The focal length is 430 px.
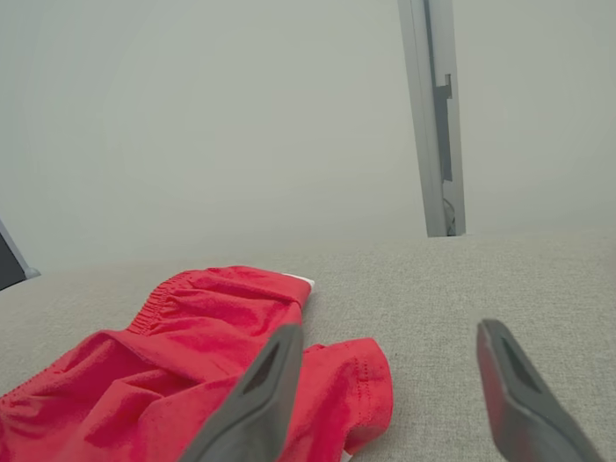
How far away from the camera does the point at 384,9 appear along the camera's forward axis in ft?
2.141

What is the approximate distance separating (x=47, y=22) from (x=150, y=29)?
0.196m

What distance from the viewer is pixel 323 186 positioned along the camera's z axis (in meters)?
0.787

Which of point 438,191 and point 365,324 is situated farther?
point 438,191

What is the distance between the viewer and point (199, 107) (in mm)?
812

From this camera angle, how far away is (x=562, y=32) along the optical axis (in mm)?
577

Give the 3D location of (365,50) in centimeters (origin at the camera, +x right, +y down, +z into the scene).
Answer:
(8.8, -26.5, 68.2)

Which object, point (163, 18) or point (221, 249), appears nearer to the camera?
point (163, 18)

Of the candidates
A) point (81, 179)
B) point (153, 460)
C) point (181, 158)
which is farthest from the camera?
point (81, 179)

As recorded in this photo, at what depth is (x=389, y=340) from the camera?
0.944 ft

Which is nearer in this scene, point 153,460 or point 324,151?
point 153,460

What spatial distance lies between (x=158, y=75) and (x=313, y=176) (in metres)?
0.300

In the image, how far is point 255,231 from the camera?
87.1 centimetres

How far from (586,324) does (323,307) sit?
19.5 cm

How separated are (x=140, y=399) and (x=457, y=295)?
0.225 metres

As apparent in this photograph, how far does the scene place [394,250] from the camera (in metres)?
0.439

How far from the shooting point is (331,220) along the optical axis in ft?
2.646

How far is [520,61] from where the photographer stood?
0.609 meters

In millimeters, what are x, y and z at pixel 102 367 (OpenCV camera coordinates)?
(-118, 79, 263)

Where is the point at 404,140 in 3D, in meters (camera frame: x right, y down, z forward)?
(0.155, -0.145, 0.709)

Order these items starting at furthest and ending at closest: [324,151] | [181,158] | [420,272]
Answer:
[181,158] > [324,151] > [420,272]

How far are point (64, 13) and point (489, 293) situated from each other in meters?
0.836

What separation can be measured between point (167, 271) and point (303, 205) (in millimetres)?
337
